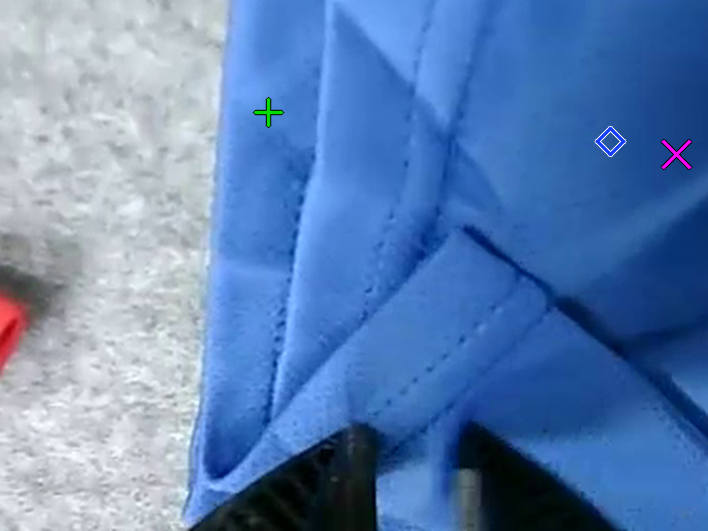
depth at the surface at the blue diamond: 4 inches
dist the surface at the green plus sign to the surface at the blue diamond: 2 inches
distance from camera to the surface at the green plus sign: 5 inches
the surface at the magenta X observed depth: 4 inches
